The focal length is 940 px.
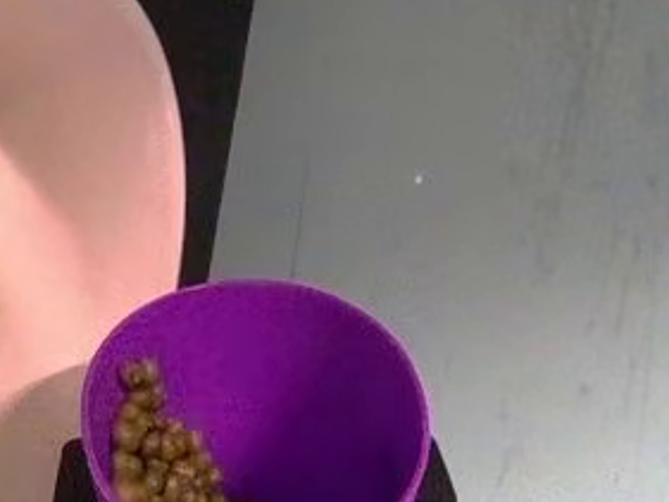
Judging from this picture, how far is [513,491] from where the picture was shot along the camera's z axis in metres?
0.724

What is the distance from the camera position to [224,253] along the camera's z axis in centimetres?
77.7

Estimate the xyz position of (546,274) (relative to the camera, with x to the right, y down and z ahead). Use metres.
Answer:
(0.150, 0.015, 0.717)

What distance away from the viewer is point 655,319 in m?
0.700

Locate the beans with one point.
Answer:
[174,469]

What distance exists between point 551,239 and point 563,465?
158 mm

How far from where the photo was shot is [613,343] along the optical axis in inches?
27.82

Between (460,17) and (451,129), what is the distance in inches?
3.43

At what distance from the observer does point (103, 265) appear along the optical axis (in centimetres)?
23.9

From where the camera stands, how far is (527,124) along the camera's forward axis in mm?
719

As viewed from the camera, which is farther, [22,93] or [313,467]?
[22,93]

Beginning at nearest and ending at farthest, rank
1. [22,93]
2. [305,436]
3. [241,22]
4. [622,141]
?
[305,436]
[22,93]
[241,22]
[622,141]

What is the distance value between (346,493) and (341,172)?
0.591 meters

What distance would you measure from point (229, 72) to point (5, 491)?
26.9 cm

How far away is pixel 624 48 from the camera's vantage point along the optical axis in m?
0.703

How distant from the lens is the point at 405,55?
741 mm

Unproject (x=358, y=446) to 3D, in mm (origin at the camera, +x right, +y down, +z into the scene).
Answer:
(3, 33, 168)
